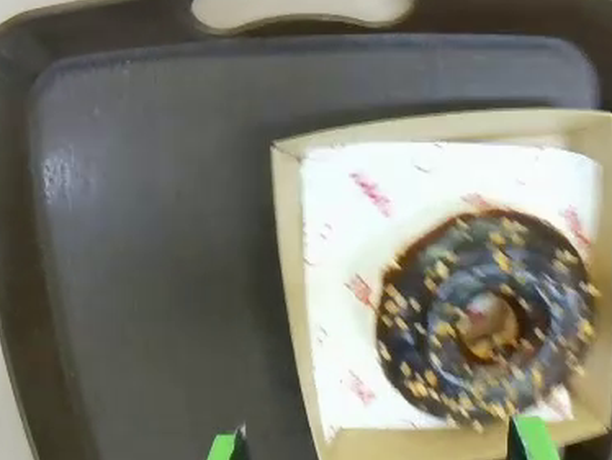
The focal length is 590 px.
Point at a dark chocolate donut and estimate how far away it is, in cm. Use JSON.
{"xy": [504, 261], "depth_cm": 22.4}
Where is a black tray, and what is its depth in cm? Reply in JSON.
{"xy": [123, 121], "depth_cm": 22.8}
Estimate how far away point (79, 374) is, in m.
0.257
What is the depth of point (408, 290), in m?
0.223
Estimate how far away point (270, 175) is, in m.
0.240
